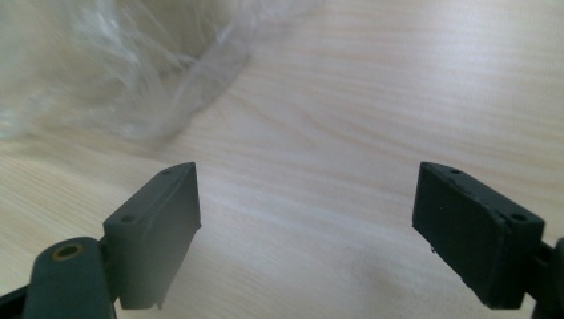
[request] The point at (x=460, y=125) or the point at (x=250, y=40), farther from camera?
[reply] the point at (x=250, y=40)
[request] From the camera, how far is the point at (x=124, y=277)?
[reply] 66 mm
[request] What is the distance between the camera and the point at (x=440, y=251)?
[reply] 86 mm
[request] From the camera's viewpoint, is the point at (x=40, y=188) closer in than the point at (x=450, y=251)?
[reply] nope
